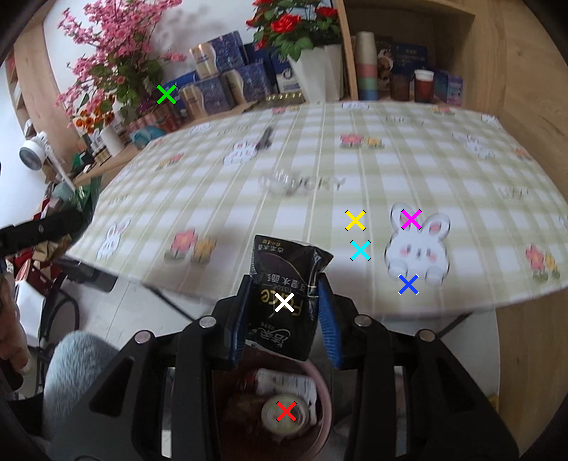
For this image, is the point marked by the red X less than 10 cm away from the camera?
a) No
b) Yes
a) No
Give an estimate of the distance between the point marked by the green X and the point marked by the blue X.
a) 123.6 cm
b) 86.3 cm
a) 123.6 cm
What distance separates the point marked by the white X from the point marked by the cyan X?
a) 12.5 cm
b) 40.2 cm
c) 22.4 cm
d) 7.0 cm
a) 12.5 cm
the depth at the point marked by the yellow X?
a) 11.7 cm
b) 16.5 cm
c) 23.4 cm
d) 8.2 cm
c) 23.4 cm
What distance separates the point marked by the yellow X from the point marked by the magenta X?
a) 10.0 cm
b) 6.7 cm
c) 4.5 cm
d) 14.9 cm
b) 6.7 cm
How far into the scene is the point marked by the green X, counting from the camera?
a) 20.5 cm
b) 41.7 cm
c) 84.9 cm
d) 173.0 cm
c) 84.9 cm
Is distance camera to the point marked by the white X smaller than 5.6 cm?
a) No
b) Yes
a) No
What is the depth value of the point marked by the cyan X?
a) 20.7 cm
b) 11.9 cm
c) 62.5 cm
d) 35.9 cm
a) 20.7 cm
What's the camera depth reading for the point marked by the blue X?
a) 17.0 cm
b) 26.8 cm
a) 17.0 cm
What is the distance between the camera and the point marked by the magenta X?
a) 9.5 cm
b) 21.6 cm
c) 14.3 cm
b) 21.6 cm
